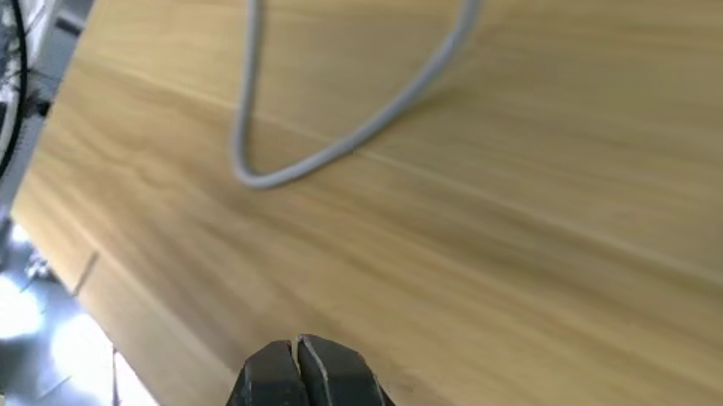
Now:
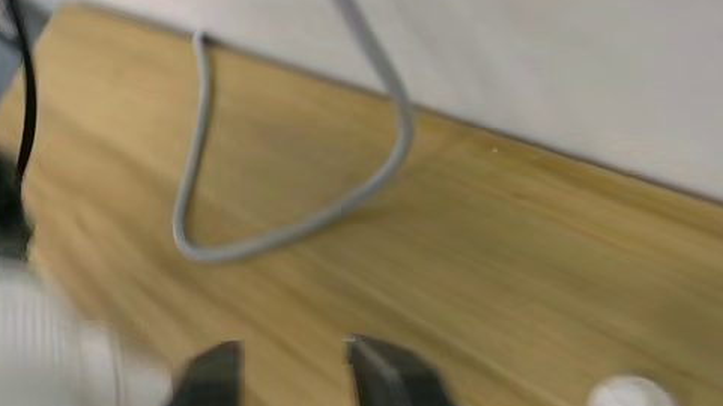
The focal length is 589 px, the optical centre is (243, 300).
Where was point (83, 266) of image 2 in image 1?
[150, 218]
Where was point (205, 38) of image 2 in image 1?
out of view
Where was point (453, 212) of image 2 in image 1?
[545, 71]
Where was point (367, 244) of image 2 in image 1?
[444, 131]
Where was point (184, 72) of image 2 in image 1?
out of view
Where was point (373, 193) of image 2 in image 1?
[445, 72]
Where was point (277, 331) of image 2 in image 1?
[350, 248]
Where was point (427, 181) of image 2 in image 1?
[509, 42]
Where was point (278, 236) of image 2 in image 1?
[343, 144]
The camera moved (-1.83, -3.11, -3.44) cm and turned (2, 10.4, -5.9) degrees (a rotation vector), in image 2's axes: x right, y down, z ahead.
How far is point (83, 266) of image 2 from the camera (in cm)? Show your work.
In image 1: (150, 218)
Lens distortion: small
With the camera's turn undone = (150, 218) rotated by (-2, -10.4, 5.9) degrees = (45, 221)
Parallax in y = 221 - 266 = -45 px
Pixels from centre = 221 - 300 = -79 px
Depth = (focal length × move down - pixels from centre × move ahead) / parallax = (589 × (-3.11) - (-79) × (-3.44)) / (-45) = (-1831.79 - 271.76) / (-45) = -2103.55 / (-45) = 46.7 cm
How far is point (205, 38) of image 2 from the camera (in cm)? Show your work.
In image 1: out of view, so can't triangulate
Depth ≈ 46.7 cm
